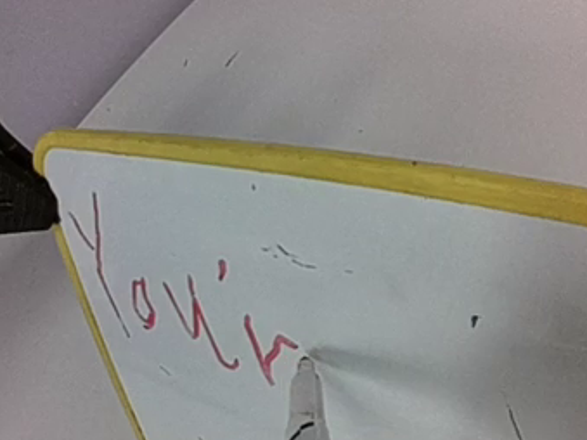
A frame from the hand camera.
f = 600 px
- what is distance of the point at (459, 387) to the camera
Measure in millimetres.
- 137 mm
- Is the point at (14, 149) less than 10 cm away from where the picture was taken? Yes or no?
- no
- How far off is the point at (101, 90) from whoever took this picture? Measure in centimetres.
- 67.2 cm
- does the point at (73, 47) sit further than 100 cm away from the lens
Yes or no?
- no
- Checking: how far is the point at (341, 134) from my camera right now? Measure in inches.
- 18.1 in
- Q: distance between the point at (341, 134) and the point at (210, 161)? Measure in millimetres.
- 316 mm
